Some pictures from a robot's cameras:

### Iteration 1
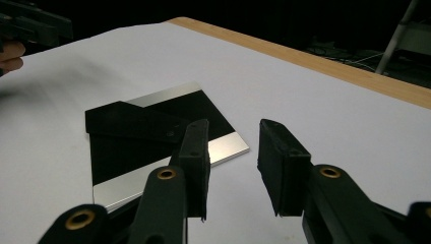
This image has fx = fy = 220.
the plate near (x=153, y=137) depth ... 0.251 meters.
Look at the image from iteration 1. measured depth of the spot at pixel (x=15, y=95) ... 0.342 meters.
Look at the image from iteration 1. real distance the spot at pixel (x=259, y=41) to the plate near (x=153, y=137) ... 0.344 meters.

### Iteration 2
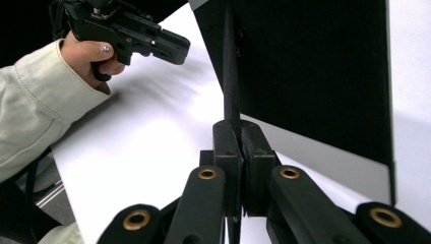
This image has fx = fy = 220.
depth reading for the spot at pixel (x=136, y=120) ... 0.306 meters.

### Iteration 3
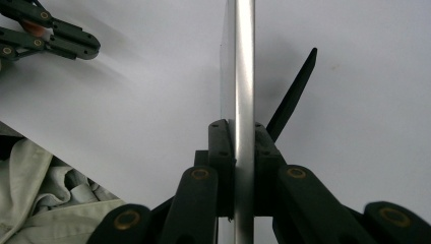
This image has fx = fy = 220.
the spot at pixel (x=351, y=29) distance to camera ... 0.230 meters.
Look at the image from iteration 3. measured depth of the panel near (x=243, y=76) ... 0.075 meters.
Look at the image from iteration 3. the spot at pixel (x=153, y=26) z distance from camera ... 0.256 meters.
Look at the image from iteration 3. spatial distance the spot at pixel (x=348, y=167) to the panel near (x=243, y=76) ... 0.215 meters.
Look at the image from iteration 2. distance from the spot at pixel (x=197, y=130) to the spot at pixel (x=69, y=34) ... 0.201 meters.
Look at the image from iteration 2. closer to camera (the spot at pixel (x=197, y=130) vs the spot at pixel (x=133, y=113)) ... The spot at pixel (x=197, y=130).
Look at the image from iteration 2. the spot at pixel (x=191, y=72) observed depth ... 0.339 meters.
